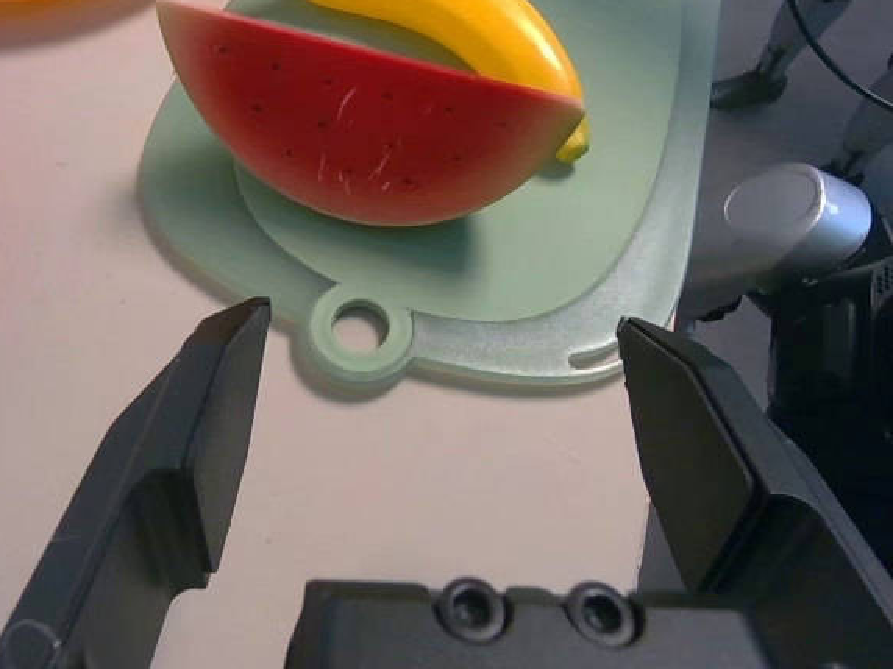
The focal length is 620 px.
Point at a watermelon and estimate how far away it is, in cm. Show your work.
Position in the image: (373, 138)
Edge pixels: (186, 90), (528, 177)
Apparent size = √((528 − 186)² + (177 − 90)²) = 353 px
Actual size ≈ 10.4 cm
Depth = focal length × actual size ÷ apparent size = 620 × 10.4 ÷ 353 = 18.3 cm
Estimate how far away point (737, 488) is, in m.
0.082
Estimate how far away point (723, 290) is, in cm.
45.8
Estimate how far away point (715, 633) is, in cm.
5.8
